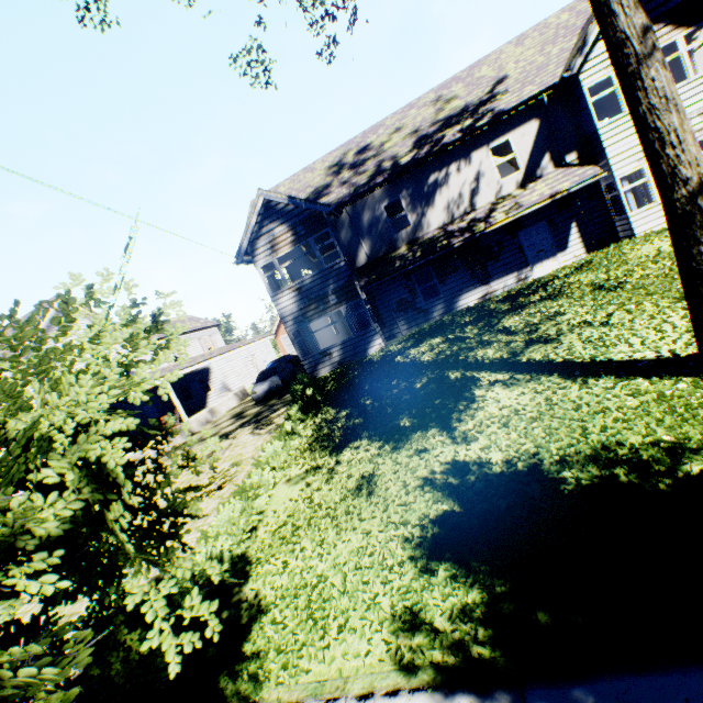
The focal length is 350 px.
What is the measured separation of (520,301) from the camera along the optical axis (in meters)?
13.1

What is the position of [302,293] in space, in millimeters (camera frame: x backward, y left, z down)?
(-17016, 2366, -2792)

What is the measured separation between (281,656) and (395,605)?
1599mm

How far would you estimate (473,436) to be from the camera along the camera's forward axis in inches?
272

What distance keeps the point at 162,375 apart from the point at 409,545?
22.7m

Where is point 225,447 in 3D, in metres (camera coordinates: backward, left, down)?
(-13.97, 5.00, 3.82)

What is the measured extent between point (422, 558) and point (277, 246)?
589 inches

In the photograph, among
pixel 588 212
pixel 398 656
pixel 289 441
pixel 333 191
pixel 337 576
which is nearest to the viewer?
pixel 398 656

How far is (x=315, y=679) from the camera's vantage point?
4051 mm

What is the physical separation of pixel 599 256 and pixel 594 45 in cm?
749

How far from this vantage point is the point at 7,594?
1.53 metres

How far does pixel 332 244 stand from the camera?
26922 mm

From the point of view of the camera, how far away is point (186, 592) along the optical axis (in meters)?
5.87

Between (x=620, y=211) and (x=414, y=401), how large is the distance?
12892mm

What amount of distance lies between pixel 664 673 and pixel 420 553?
105 inches

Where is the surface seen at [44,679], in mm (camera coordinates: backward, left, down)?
(-1266, 1105, 1181)

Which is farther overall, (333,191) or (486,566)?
(333,191)

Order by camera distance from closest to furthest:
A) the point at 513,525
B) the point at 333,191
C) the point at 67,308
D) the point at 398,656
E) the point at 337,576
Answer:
1. the point at 67,308
2. the point at 398,656
3. the point at 513,525
4. the point at 337,576
5. the point at 333,191

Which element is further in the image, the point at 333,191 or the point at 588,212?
the point at 333,191

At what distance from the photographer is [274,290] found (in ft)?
60.7

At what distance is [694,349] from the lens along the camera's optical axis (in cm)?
621

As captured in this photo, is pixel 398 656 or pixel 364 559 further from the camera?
pixel 364 559

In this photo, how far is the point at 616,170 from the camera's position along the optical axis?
13383 mm
